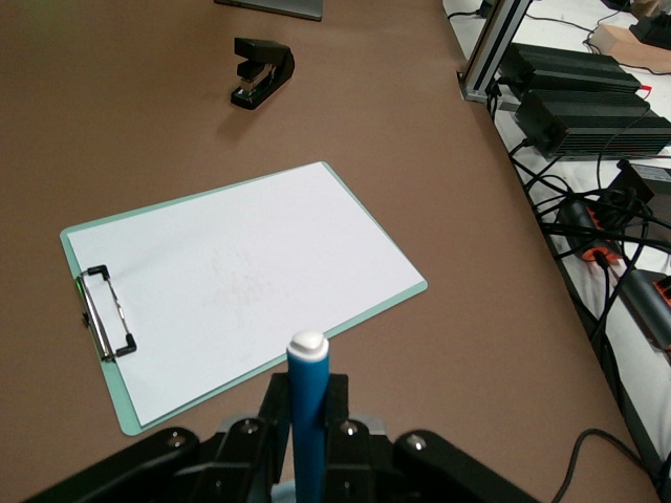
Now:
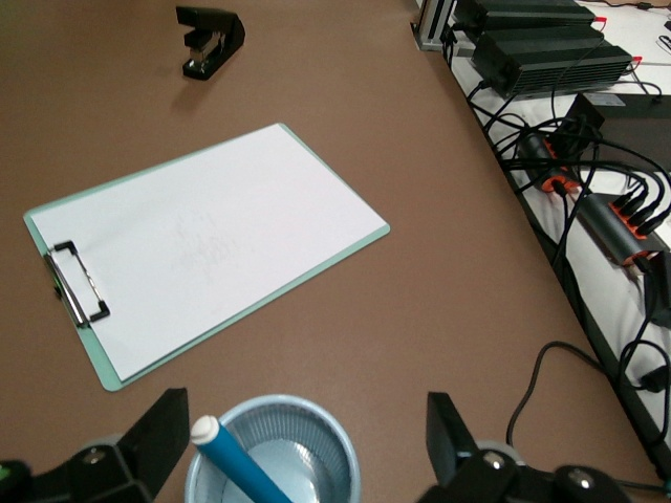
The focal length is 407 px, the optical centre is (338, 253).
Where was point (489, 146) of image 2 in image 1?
[529, 206]
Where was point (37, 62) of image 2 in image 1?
[90, 76]
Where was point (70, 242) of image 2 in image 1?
[104, 267]
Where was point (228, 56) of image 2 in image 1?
[275, 87]
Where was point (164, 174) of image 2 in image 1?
[203, 203]
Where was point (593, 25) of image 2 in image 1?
[638, 93]
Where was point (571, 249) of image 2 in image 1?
[611, 326]
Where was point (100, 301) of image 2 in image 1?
[127, 334]
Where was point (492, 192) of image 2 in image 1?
[531, 256]
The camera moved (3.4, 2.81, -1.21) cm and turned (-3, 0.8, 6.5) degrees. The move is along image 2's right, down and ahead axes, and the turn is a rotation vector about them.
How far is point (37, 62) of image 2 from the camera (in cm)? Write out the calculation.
Same point in image 1: (90, 76)
Lens distortion: small
Without the rotation = (90, 76) rotated by (3, -0.8, -6.5) degrees = (56, 79)
Shift in x = 56 - 37 = 19 px
Pixels from centre = 56 - 338 = -282 px
Depth = (focal length * move right - pixels from centre * move ahead) / shift = (407 * 3.4 - (-282) * (-1.21)) / 19 = (1383.8 - 341.22) / 19 = 1042.58 / 19 = 54.9 cm
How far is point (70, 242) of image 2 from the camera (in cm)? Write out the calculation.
Same point in image 1: (104, 267)
Lens distortion: small
Without the rotation = (104, 267) rotated by (3, -0.8, -6.5) degrees = (99, 273)
Shift in y = 273 - 242 = 31 px
Pixels from centre = 273 - 253 = 20 px
Depth = (focal length * move down - pixels from centre * move ahead) / shift = (407 * 2.81 - 20 * (-1.21)) / 31 = (1143.67 - (-24.2)) / 31 = 1167.87 / 31 = 37.7 cm
